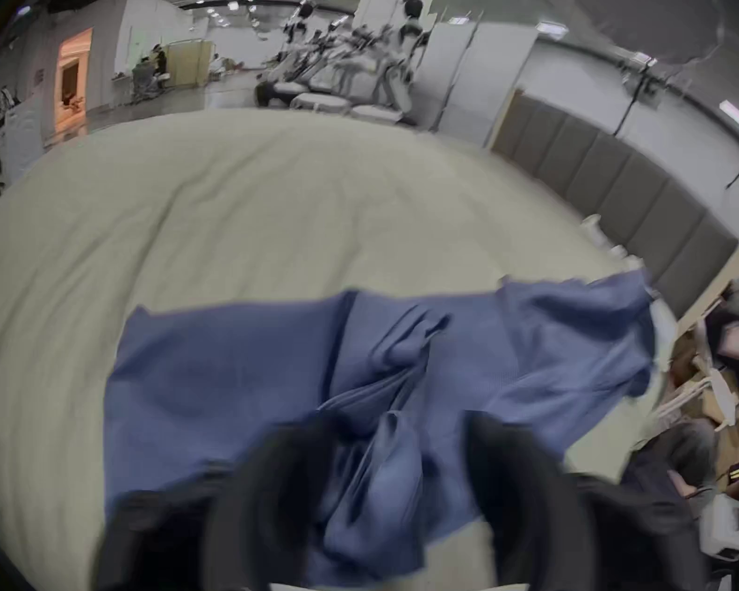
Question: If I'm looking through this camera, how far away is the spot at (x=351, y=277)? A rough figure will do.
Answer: I'd estimate 214 mm.

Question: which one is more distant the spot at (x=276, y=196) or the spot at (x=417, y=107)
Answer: The spot at (x=417, y=107).

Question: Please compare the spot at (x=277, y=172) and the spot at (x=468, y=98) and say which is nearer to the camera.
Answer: The spot at (x=277, y=172) is the nearer one.

